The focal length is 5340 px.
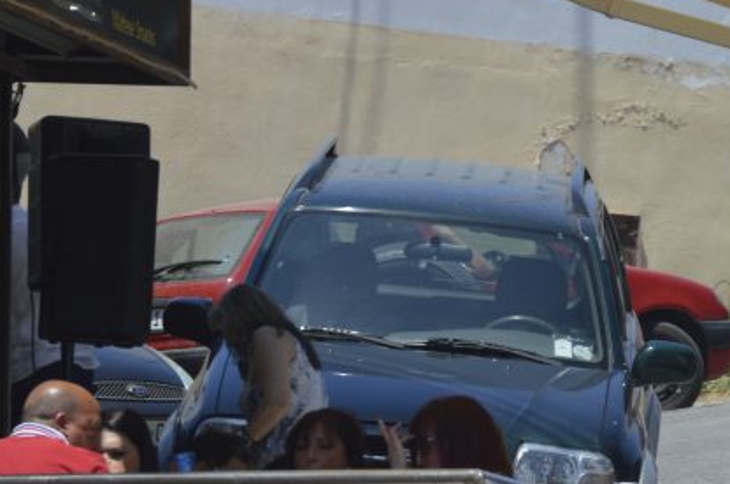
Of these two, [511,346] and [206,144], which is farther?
[206,144]

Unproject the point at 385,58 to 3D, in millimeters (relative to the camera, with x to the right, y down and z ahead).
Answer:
(177, -1605, 46721)

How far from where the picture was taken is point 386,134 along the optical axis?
46.8m

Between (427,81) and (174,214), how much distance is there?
7.00m

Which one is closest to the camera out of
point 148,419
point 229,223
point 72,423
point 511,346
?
point 72,423

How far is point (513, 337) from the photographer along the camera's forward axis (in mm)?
23540

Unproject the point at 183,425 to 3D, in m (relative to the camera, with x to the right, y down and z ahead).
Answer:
(-0.76, 0.77, 22.29)

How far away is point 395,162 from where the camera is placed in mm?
27657

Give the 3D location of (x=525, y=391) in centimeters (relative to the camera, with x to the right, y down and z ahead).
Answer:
(66, 62, 2202)

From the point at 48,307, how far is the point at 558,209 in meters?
3.46

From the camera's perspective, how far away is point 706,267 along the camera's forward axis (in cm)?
4781

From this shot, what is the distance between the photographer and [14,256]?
80.7ft

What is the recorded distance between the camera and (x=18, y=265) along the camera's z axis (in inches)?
965

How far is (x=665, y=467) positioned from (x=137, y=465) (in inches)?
514

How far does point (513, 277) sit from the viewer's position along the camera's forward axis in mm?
24227

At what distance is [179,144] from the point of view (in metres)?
45.4

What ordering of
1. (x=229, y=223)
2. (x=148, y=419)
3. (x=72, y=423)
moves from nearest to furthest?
(x=72, y=423)
(x=148, y=419)
(x=229, y=223)

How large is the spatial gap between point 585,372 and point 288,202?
2630 millimetres

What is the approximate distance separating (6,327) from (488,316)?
215cm

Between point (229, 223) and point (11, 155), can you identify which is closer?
point (11, 155)

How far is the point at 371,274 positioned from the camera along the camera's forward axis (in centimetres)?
2427

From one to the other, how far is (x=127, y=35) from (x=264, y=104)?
24.5 meters

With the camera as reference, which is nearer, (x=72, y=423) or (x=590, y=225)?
(x=72, y=423)
